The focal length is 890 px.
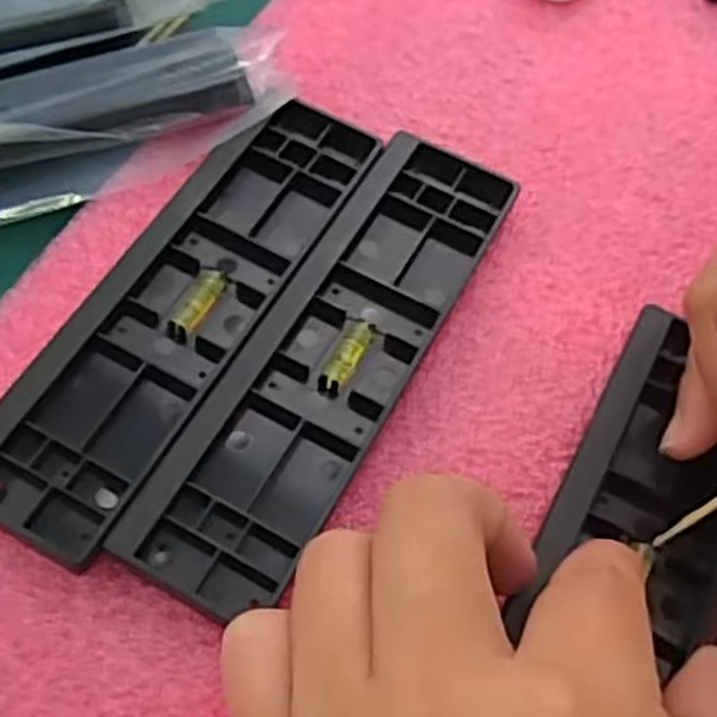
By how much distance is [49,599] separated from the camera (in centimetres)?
19.6

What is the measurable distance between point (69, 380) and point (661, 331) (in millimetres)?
163

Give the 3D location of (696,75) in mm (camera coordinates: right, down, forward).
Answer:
(116, -97, 333)

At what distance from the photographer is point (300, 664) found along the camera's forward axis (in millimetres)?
162

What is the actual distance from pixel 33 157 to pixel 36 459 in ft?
0.345

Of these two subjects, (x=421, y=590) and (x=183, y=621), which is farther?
(x=183, y=621)

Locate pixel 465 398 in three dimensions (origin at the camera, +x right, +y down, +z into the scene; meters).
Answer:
(0.029, 0.012, 0.245)

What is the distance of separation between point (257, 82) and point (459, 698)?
0.683ft

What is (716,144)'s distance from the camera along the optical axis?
1.035 feet

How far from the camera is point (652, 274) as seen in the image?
280 mm

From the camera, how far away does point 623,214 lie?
0.959 feet

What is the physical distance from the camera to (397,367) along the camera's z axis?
24.3 cm

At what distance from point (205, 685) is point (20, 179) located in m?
0.164

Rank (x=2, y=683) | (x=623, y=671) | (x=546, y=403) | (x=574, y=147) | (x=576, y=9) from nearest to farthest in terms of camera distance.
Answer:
(x=623, y=671)
(x=2, y=683)
(x=546, y=403)
(x=574, y=147)
(x=576, y=9)

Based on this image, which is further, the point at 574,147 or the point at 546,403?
the point at 574,147

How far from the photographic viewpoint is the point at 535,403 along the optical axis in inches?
9.79

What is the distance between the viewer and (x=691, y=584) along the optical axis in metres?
0.223

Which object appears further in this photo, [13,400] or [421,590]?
[13,400]

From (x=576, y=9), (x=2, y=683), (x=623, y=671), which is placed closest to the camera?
(x=623, y=671)

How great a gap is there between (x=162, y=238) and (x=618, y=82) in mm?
173

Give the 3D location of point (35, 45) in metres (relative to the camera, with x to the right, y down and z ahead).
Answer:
(-0.106, -0.102, 0.288)

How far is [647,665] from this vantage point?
0.146m

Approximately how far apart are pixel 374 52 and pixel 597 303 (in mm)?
118
